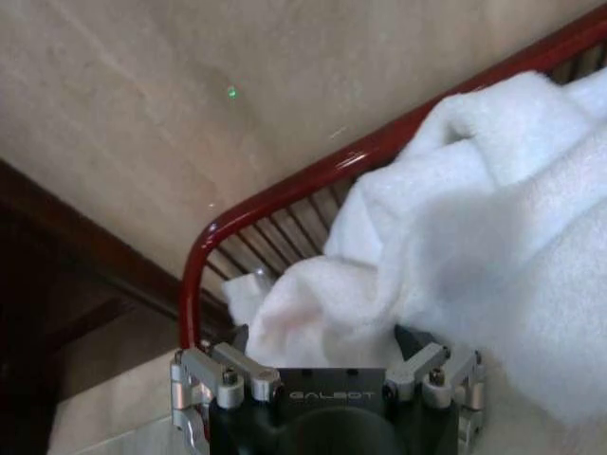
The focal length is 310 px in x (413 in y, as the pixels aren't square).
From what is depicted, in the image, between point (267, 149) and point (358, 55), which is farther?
point (267, 149)

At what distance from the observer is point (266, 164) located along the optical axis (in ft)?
0.825

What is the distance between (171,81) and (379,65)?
13.9cm

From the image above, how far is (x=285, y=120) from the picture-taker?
0.744 feet

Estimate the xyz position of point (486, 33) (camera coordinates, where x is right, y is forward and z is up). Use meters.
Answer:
(0.114, 0.195, 0.096)

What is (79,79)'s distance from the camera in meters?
0.199

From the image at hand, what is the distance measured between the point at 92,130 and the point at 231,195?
108 millimetres

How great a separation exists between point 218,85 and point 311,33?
67mm

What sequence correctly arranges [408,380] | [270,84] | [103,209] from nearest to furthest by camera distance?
1. [408,380]
2. [270,84]
3. [103,209]

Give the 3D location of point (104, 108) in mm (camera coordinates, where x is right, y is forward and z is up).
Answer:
(-142, 214, 66)

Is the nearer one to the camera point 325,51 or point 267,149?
point 325,51

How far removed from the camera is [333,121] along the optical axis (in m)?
0.230

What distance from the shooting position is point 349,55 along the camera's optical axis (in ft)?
0.654

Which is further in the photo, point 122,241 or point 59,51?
point 122,241

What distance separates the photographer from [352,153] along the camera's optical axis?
20.5cm

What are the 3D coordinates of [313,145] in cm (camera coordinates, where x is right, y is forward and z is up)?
(0.5, 24.2, 5.2)

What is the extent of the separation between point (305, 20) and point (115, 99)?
0.136 meters

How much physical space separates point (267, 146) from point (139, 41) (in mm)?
97

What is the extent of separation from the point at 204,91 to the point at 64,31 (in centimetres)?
8.0

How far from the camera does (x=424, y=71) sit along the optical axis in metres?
0.208

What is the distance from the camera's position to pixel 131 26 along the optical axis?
0.179 m

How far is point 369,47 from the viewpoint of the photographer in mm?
197

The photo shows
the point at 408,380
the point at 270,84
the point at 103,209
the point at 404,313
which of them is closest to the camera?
the point at 408,380
